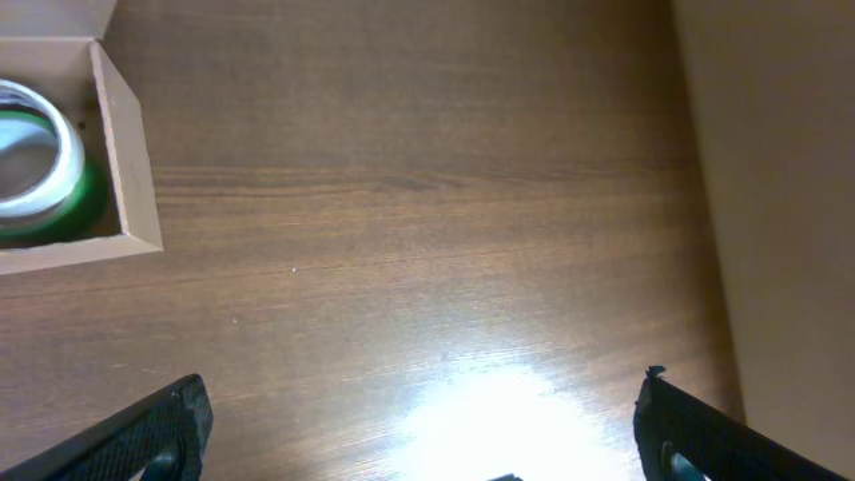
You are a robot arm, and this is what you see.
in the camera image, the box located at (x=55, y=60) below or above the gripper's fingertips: Above.
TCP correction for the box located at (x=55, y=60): 26.3 cm to the left, 6.0 cm up.
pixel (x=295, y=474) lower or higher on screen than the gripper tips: Lower.
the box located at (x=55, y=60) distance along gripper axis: 25.6 cm.
